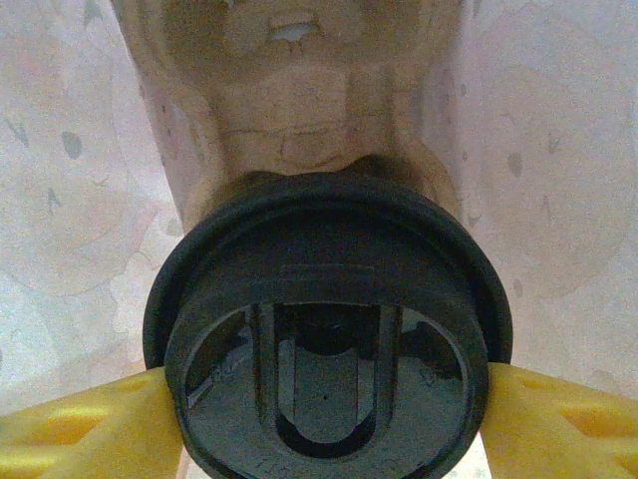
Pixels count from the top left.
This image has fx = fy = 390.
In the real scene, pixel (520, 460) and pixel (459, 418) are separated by 0.6 inches, point to point.
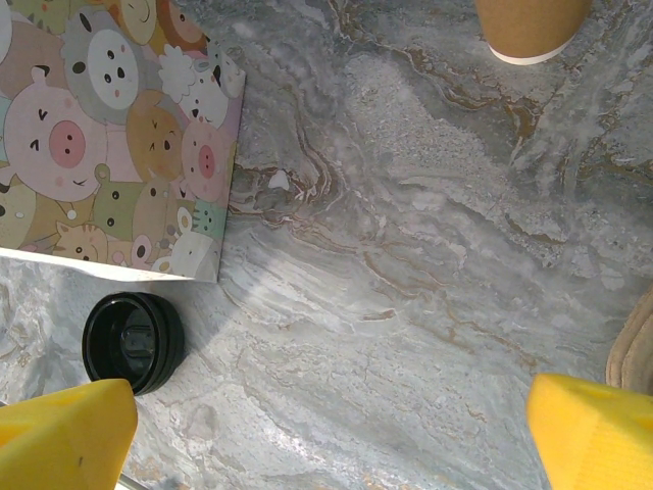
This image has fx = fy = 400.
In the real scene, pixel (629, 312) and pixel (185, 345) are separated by 13.4 inches, point to point.
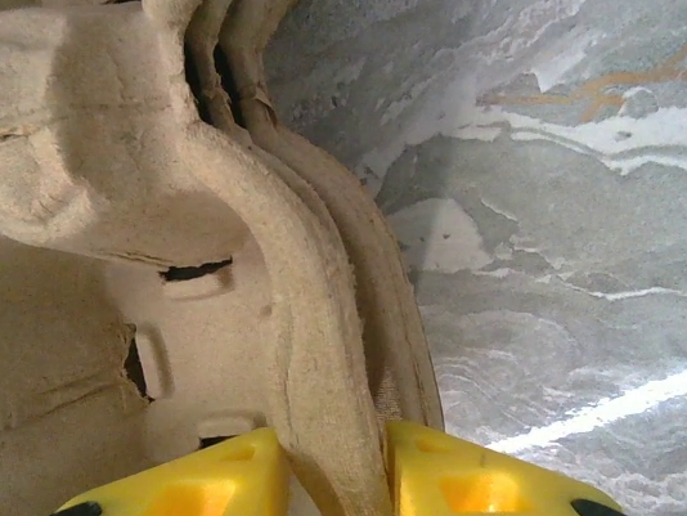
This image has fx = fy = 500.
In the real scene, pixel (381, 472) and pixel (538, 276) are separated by 2.6 inches, point to point.
